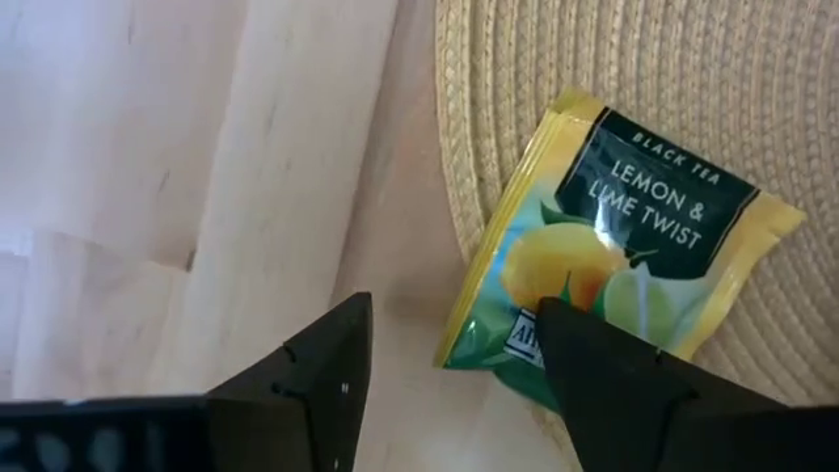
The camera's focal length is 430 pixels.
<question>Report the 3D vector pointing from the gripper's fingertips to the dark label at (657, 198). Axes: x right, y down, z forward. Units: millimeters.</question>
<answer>(44, -29, -13)</answer>
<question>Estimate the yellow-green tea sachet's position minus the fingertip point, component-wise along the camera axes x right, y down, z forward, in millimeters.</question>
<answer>(38, -21, -12)</answer>
